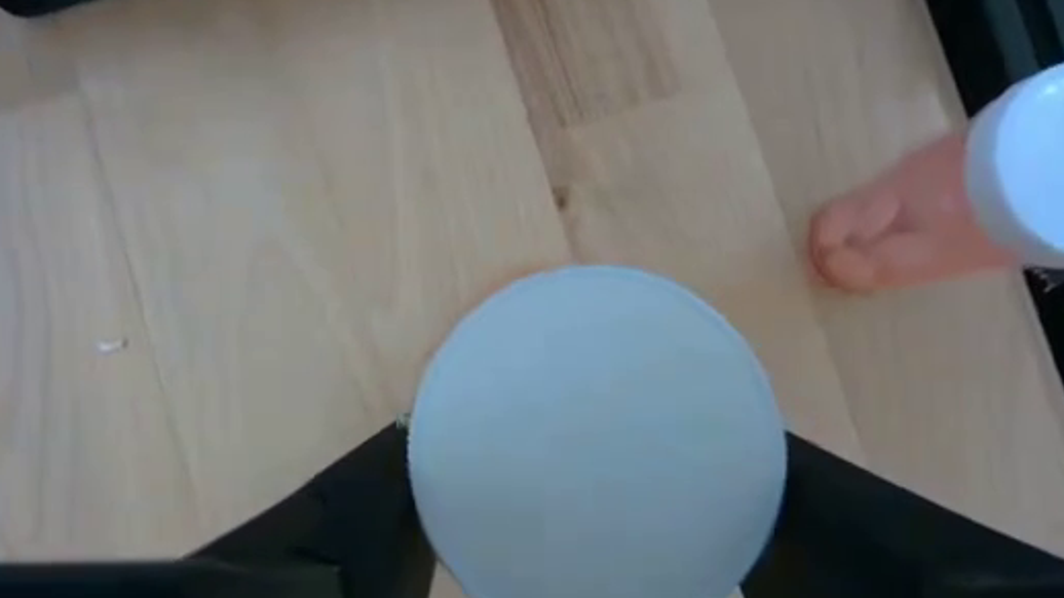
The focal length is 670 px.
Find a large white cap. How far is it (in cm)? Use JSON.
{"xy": [596, 449], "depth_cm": 7.9}
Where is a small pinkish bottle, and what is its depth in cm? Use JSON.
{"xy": [1034, 190], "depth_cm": 8.3}
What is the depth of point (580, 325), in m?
0.082
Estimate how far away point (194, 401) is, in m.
0.145
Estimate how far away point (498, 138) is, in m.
0.148
